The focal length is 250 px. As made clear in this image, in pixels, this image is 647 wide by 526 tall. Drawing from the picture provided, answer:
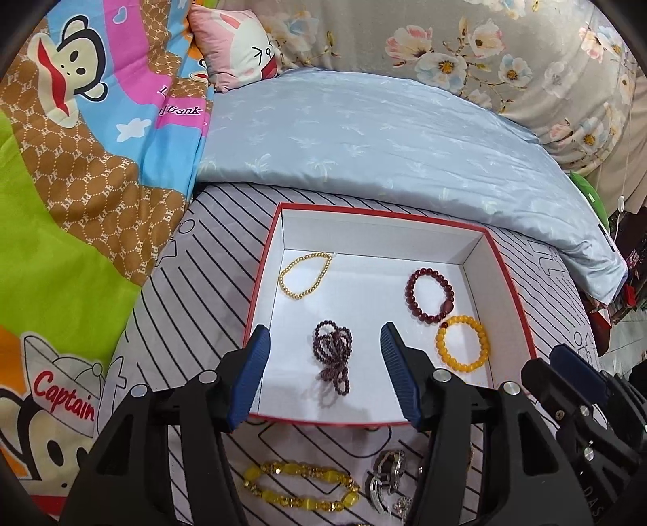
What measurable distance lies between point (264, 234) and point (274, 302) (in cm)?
9.1

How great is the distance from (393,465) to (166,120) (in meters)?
0.561

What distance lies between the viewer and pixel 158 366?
0.174 metres

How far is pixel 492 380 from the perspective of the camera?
18.6 cm

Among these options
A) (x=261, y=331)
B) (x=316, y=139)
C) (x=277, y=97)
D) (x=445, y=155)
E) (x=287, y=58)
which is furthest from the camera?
(x=287, y=58)

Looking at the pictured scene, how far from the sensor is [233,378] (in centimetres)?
7.7

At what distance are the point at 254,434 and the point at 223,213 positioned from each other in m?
0.259

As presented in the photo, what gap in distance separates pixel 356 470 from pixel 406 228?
227 millimetres

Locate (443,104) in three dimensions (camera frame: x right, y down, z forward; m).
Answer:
(0.440, -0.578, 0.699)

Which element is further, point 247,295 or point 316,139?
point 316,139

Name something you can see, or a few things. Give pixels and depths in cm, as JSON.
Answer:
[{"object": "red-rimmed white cardboard box", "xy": [475, 249], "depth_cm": 25.3}]

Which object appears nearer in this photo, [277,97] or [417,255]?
[417,255]

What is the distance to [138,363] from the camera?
0.171 m

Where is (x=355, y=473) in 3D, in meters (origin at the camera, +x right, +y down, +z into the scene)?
(0.025, 0.163, 0.141)

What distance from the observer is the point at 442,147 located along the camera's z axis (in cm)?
42.8

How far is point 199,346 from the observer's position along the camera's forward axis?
0.194 m

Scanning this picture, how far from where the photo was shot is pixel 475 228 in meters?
0.234

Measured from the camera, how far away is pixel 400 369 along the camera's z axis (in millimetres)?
87
